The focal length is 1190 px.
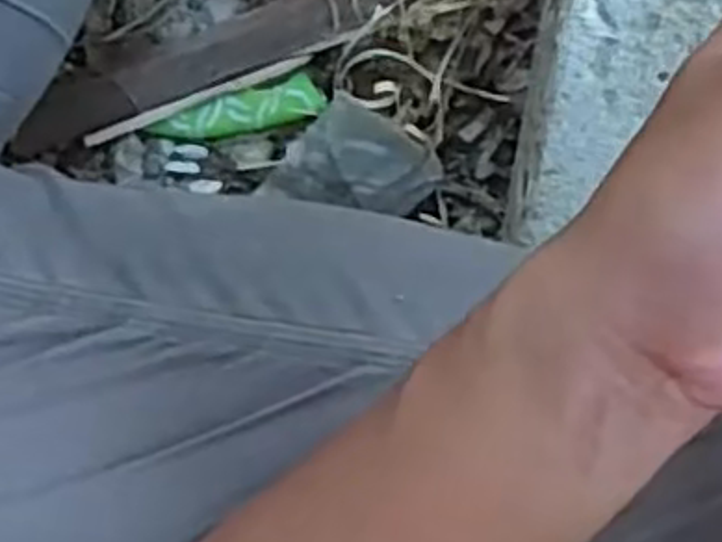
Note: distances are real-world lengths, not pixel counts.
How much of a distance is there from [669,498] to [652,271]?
13.5cm

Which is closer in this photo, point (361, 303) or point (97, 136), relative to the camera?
point (361, 303)

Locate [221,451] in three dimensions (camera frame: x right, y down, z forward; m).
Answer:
(-0.044, 0.057, 0.376)

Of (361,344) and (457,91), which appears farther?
(457,91)

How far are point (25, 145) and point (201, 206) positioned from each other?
0.203 metres

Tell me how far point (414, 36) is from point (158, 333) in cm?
23.8

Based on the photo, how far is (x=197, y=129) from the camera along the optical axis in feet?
1.925

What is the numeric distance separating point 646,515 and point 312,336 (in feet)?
0.384

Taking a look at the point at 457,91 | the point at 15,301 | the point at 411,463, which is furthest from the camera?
the point at 457,91

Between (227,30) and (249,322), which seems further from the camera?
(227,30)

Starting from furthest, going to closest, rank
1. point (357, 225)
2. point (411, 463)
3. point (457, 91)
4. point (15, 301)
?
point (457, 91) > point (357, 225) > point (15, 301) > point (411, 463)

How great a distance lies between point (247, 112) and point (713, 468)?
1.020 feet

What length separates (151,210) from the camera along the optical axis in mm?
409

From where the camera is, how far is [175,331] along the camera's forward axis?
37.8 cm

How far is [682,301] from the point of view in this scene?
0.249 meters

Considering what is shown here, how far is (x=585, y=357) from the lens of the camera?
0.892 ft

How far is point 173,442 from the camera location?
1.230ft

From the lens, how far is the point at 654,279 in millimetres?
251

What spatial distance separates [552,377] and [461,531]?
0.168 ft

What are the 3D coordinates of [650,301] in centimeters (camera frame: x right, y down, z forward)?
(6.2, 0.7, 25.4)

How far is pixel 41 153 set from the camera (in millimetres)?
584

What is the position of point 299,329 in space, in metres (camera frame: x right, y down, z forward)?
(-0.019, 0.019, 0.379)

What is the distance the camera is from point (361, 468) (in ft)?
1.052
